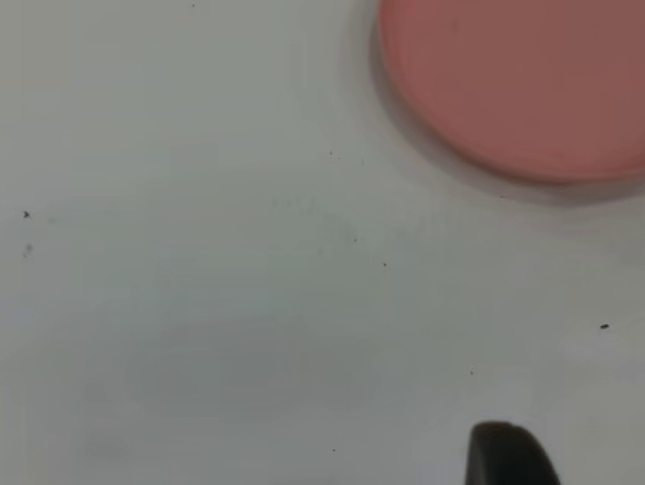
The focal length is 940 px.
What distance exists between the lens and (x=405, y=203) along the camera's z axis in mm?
470

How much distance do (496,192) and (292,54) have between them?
0.13 meters

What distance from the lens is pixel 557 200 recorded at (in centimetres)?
47.8

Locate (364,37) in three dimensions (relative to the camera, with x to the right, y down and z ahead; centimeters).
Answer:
(2.2, -11.0, 51.3)

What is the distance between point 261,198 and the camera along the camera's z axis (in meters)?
0.47

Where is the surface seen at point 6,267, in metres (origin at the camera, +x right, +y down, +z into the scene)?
(-0.148, 0.012, 0.439)

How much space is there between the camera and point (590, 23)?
0.52 metres

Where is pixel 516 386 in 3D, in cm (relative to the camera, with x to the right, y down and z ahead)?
(8.8, 6.6, 43.3)

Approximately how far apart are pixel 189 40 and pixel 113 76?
4.5 centimetres

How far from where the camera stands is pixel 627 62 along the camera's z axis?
1.678ft

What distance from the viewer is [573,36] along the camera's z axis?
51.8 centimetres

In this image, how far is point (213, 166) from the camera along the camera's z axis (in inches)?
18.56

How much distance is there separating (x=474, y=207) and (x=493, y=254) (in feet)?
0.09

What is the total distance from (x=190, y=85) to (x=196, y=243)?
91 mm

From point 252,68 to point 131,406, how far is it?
0.626 feet

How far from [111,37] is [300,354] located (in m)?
0.20

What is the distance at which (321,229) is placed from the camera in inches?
18.12

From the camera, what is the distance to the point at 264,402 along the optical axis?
421 millimetres
